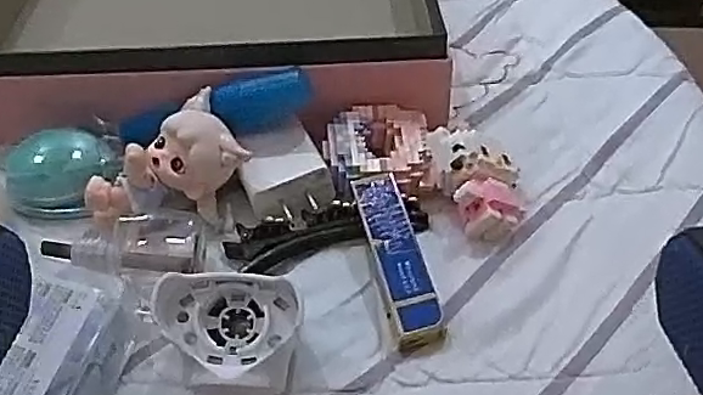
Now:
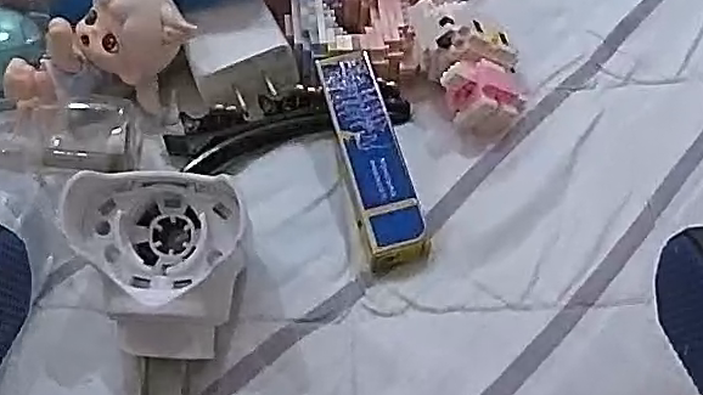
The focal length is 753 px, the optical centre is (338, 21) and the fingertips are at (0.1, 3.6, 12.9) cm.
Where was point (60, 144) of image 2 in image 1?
[136, 249]
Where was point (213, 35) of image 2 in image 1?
[262, 159]
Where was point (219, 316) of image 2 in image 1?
[277, 387]
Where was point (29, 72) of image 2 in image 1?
[107, 188]
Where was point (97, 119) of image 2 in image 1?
[166, 228]
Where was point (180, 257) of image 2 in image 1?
[245, 340]
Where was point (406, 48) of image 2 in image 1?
[425, 169]
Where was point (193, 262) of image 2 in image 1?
[257, 344]
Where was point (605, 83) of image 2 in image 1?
[593, 193]
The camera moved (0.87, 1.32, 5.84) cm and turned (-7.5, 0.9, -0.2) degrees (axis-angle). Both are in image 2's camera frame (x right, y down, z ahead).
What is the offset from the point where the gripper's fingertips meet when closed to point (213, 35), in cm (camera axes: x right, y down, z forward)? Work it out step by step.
Same point in image 1: (262, 159)
Lens distortion: small
Corrected for the turn = (262, 159) rotated by (7.5, -0.9, 0.2) degrees = (251, 59)
Shift in x = 251 - 213 = 38 px
Pixels from centre = 251 - 338 = -87 px
Depth = (focal length * move right - pixels from centre * move ahead) / shift = (753 * 0.87 - (-87) * 5.84) / 38 = (655.11 - (-508.08)) / 38 = 1163.19 / 38 = 30.6 cm
Right of the camera = (x - centre x) * depth / focal length = (213 - 338) * 30.6 / 753 = -5.1 cm
Down from the camera = (y - centre y) * depth / focal length = (35 - 21) * 30.6 / 753 = 0.6 cm
Offset = (right, down, depth) - fingertips = (-5.1, 0.6, 30.6) - (0.1, 3.6, 12.9) = (-5.2, -3.0, 17.7) cm
Is that point where the fingertips would close? no
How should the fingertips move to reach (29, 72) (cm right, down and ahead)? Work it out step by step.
Same point in image 1: (107, 188)
Lens distortion: too large to triangulate
Depth ≈ 27.2 cm
Right of the camera ≈ -11.9 cm
Down from the camera ≈ 2.0 cm
Offset = (right, down, depth) - fingertips = (-11.9, 2.0, 27.2) - (0.1, 3.6, 12.9) = (-12.0, -1.6, 14.3) cm
Is that point where the fingertips would close? no
